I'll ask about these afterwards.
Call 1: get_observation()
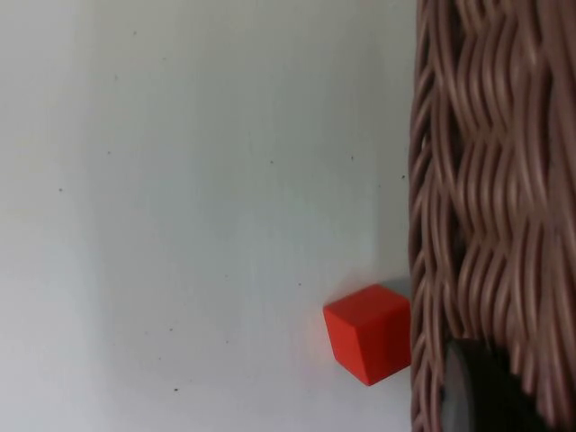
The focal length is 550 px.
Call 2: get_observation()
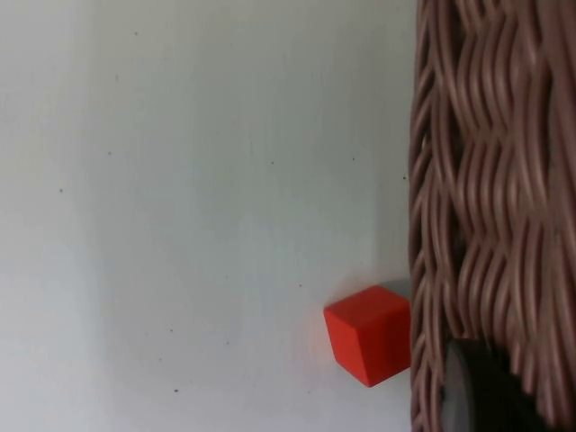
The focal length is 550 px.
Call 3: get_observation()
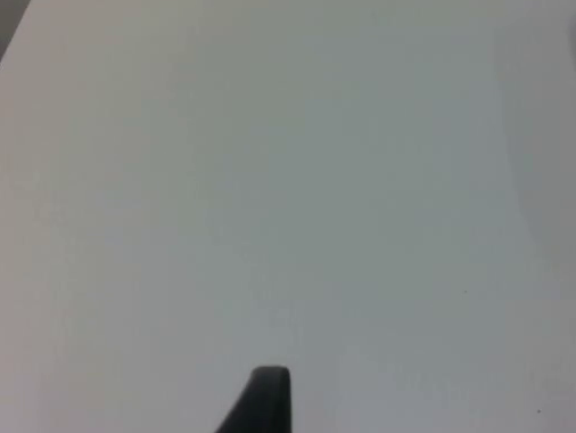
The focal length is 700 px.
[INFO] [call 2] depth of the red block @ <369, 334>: 0.23m
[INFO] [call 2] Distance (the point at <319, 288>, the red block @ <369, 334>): 0.03m
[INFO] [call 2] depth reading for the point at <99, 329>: 0.21m
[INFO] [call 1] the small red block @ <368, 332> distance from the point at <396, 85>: 0.11m
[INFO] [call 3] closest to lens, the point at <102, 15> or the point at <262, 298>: The point at <262, 298>
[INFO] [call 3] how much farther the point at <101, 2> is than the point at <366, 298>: 0.24m
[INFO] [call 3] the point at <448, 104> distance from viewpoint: 0.59m
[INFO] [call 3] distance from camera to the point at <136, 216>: 0.53m
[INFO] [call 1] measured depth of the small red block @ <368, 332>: 0.23m
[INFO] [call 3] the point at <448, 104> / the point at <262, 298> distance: 0.24m
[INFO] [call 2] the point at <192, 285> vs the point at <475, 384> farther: The point at <192, 285>
